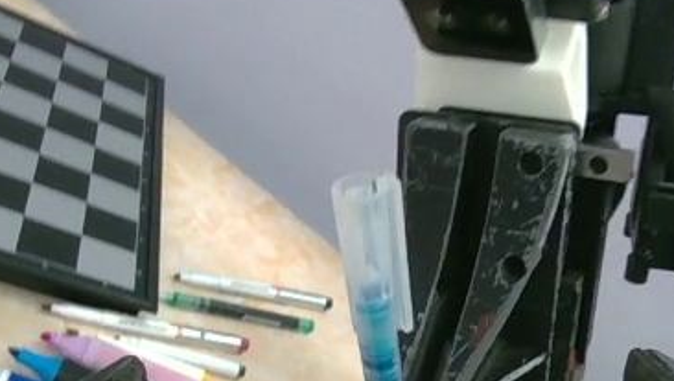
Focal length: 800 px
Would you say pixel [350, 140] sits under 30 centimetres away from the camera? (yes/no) no
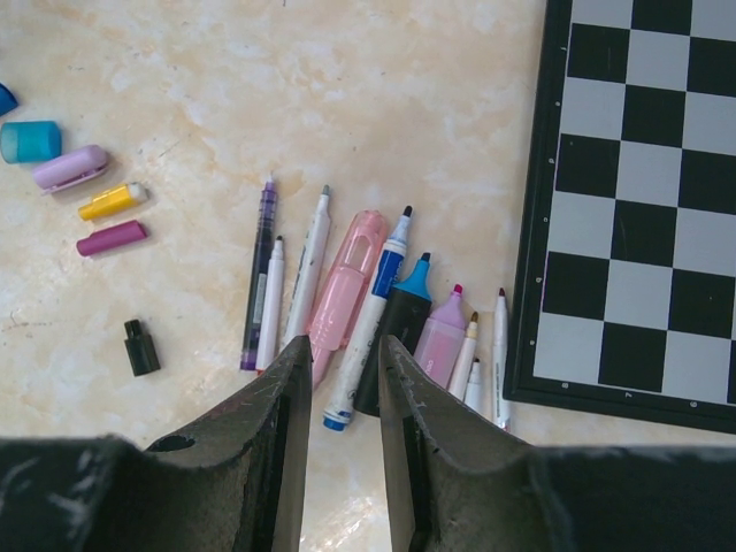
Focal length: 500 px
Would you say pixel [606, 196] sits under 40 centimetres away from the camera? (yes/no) yes
